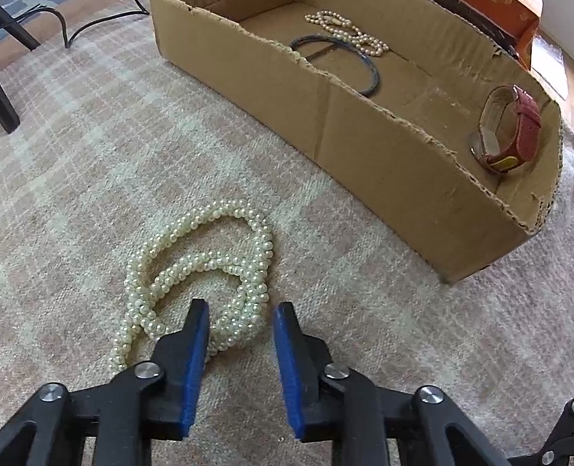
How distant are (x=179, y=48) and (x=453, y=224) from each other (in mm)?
184

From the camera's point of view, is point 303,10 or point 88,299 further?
point 303,10

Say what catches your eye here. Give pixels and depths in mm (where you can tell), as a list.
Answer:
- red-strapped watch (506, 132)
- cardboard box (341, 111): 124 mm
- cable (99, 18)
- dark ring bangle (341, 60)
- small pearl strand (346, 31)
- coiled pearl necklace (207, 261)

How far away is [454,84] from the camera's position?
220mm

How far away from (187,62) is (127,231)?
11.8cm

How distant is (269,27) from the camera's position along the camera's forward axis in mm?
226

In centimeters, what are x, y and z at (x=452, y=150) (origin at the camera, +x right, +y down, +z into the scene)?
(11.2, -5.3, 18.6)

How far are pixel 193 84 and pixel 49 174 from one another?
111 mm

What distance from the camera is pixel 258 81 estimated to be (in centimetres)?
14.7

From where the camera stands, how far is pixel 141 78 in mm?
192

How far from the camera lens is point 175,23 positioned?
150mm

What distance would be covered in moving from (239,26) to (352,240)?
0.116m

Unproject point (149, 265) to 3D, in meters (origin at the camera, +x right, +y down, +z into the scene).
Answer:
(-0.062, 0.015, 0.135)

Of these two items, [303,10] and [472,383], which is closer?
[472,383]

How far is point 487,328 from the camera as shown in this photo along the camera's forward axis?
145 millimetres

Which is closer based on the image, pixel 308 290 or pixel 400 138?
pixel 400 138

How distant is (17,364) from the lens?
0.103 meters

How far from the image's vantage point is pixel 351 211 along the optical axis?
162 millimetres
